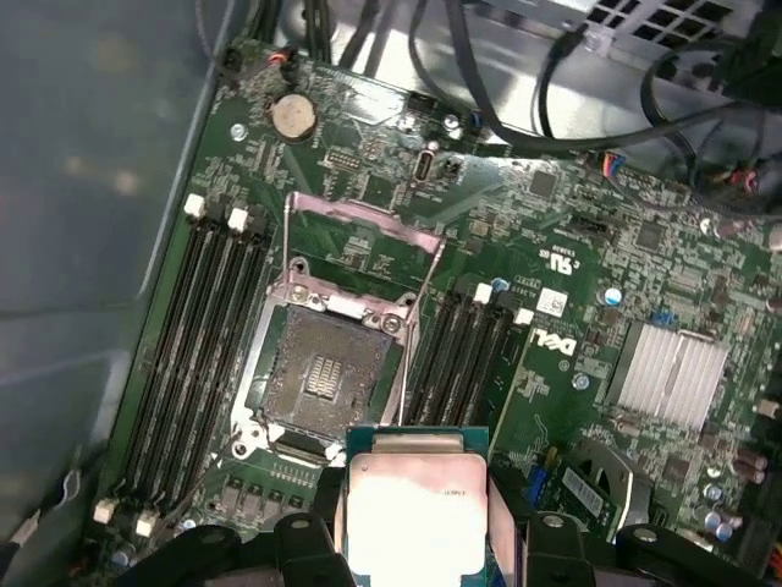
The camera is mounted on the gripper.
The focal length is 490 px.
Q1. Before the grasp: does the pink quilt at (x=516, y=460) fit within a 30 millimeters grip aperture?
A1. I'd need a view that shows the pink quilt, and this one doesn't.

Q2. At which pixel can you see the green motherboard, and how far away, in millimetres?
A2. (x=574, y=318), 240 millimeters

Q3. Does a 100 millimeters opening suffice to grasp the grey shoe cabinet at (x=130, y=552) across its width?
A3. The camera can't see the grey shoe cabinet from here.

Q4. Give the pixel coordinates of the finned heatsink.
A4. (x=665, y=373)

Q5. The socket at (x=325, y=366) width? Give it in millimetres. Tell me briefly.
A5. Somewhere near 48 millimeters.

